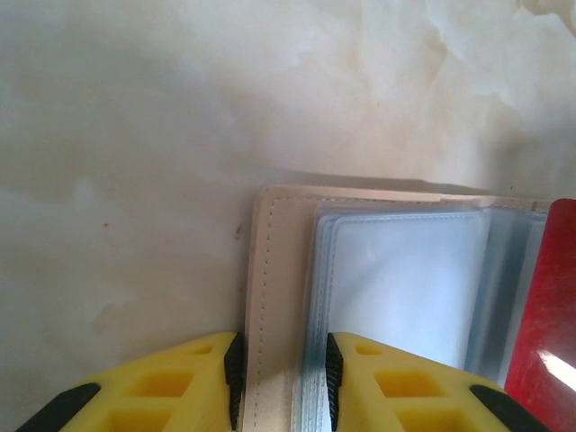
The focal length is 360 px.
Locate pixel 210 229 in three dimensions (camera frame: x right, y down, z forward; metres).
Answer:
(-0.017, 0.003, 0.085)

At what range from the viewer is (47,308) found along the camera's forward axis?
74mm

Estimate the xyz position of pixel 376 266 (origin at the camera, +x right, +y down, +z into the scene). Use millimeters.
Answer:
(27, 14, 102)

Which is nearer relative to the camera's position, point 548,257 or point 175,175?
point 175,175

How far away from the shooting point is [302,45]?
0.280 feet

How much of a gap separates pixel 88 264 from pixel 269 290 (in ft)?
0.14

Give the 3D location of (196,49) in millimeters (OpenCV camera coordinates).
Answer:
(-18, -37, 76)

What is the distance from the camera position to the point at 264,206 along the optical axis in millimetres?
86

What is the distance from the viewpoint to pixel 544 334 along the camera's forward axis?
0.10m

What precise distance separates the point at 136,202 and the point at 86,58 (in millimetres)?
30

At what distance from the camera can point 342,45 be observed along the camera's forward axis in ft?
0.29

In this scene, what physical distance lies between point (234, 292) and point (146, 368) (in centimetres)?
2.8

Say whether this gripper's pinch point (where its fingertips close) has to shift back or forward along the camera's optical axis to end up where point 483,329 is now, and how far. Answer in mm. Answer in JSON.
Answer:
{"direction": "forward", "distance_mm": 37}

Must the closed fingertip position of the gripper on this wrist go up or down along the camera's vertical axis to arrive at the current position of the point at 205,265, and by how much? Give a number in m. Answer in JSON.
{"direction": "up", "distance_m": 0.023}

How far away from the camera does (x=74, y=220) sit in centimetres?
7.3

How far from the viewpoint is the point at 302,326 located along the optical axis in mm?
96

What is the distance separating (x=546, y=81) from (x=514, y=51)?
0.068ft

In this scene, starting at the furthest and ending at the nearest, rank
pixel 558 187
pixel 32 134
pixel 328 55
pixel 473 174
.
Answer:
pixel 558 187, pixel 473 174, pixel 328 55, pixel 32 134

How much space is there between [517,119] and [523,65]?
0.69 inches

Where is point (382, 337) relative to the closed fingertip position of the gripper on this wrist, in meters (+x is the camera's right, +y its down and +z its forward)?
(0.030, 0.002, 0.013)

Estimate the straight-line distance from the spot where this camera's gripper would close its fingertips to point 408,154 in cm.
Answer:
6.6

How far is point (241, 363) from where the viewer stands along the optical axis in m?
0.09

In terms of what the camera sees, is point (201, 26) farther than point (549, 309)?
No

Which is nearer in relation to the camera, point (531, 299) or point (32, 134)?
point (32, 134)

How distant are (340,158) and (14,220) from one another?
7.5 centimetres

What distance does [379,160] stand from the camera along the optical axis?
0.10m

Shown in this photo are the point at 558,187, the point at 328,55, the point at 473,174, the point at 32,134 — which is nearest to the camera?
the point at 32,134
